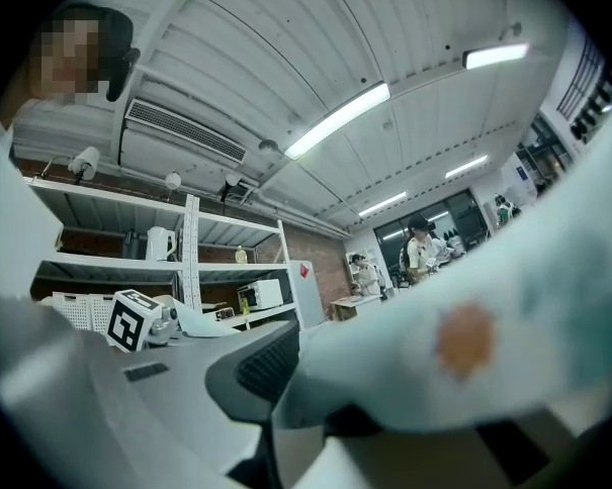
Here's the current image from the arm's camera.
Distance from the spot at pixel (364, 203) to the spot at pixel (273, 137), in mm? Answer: ~2895 mm.
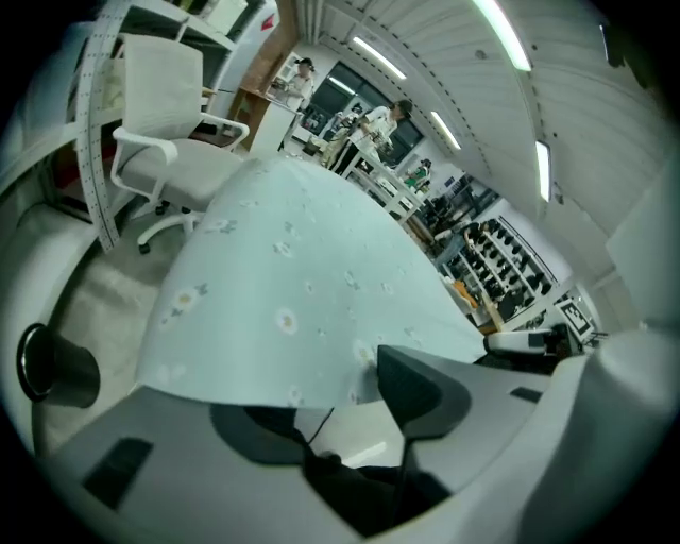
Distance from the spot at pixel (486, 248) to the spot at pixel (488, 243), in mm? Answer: ~107 mm.
